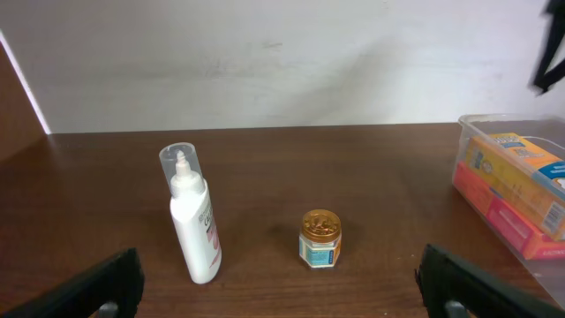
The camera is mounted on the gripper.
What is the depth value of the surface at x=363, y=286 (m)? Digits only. 0.281
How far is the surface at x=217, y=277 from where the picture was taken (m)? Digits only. 0.296
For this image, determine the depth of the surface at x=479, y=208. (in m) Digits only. 0.363
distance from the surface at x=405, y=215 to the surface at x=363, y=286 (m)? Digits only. 0.127
